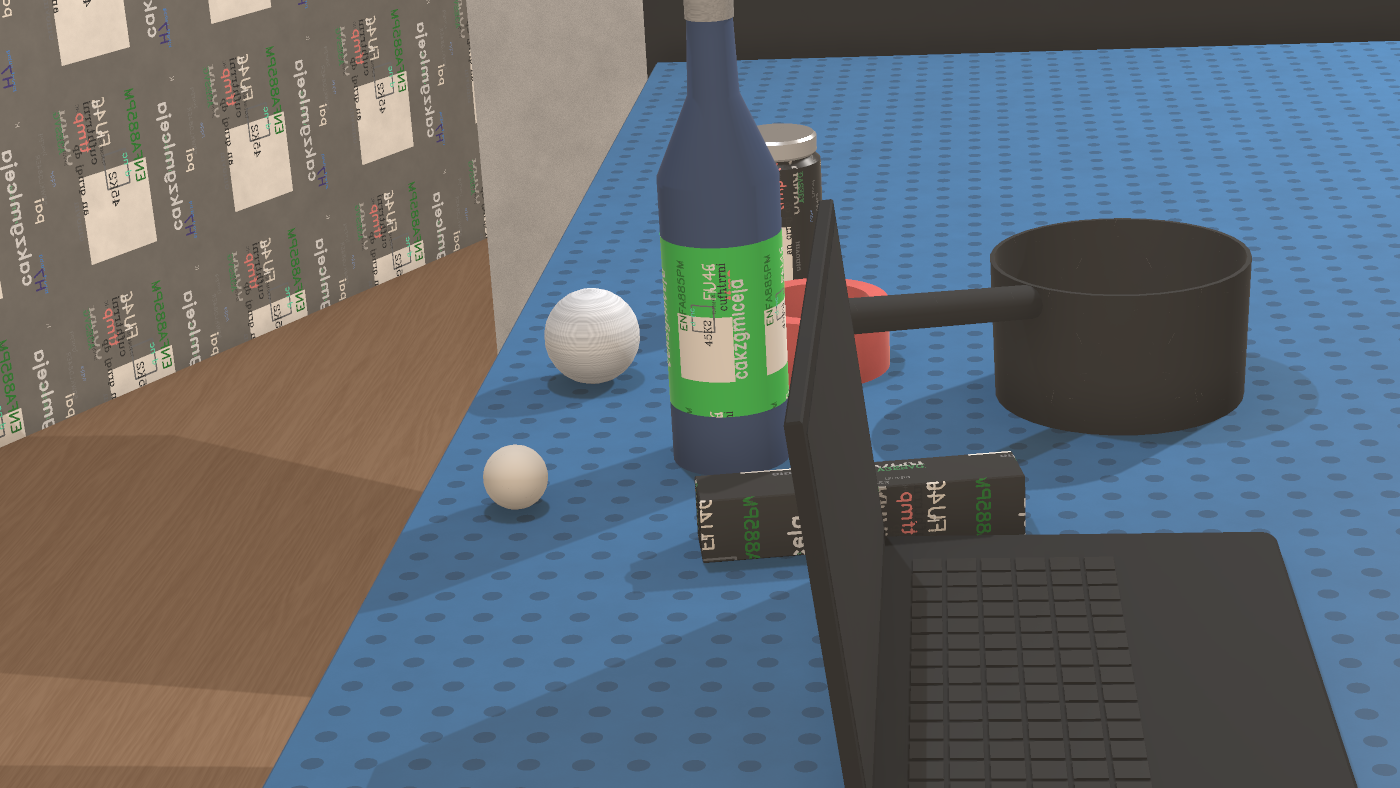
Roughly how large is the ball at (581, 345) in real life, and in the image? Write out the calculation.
True size ≈ 6.6 cm
Edge pixels: (558, 369), (625, 302)
Apparent size = √((625 - 558)² + (369 - 302)²) = 95 px
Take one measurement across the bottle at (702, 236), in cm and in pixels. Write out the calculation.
True size ≈ 7.5 cm
Edge pixels: (660, 239), (781, 232)
Apparent size = √((781 - 660)² + (239 - 232)²) = 121 px
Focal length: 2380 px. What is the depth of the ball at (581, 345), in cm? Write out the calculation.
Distance = focal length · true size / apparent size = 2380 · 6.6 / 95 = 165.3 cm
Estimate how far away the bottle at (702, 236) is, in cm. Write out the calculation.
Distance = focal length · true size / apparent size = 2380 · 7.5 / 121 = 147.5 cm
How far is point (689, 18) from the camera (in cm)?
142.5
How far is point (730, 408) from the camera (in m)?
1.48
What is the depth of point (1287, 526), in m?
1.38
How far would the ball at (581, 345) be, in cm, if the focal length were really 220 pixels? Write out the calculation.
Distance = focal length · true size / apparent size = 220 · 6.6 / 95 = 15.3 cm
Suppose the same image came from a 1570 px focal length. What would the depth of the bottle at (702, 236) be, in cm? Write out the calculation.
Distance = focal length · true size / apparent size = 1570 · 7.5 / 121 = 97.3 cm
